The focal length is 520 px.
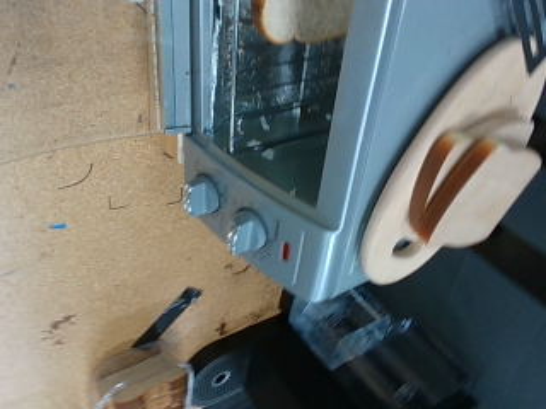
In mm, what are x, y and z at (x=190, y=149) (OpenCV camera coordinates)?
(-82, -48, 472)

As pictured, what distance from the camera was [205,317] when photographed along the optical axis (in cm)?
77.1

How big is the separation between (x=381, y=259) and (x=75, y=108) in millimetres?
301

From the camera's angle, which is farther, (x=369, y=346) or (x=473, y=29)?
(x=369, y=346)

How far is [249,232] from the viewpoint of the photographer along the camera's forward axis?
42.3 cm

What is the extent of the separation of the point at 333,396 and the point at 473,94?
55.2cm

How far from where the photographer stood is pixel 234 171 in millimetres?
431

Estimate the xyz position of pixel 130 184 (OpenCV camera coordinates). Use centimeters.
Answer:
(-16.1, -1.9, 55.8)

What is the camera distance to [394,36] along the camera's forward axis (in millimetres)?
301

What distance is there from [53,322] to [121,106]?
276mm

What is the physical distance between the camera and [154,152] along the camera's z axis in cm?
55.2

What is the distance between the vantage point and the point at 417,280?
0.789 m

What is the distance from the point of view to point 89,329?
645mm

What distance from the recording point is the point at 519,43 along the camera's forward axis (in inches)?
13.68

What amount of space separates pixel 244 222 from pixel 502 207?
0.658ft

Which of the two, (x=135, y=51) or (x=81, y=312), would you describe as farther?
(x=81, y=312)

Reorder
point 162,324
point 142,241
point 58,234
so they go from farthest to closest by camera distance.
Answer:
1. point 162,324
2. point 142,241
3. point 58,234

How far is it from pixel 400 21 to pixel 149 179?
0.353m

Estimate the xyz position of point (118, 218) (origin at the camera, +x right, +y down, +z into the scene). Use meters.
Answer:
(-0.178, 0.018, 0.574)

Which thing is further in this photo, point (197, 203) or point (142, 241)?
point (142, 241)

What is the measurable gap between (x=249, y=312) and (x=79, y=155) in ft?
1.379

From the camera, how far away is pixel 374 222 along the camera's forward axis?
14.62 inches

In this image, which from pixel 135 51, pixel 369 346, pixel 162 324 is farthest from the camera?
pixel 369 346
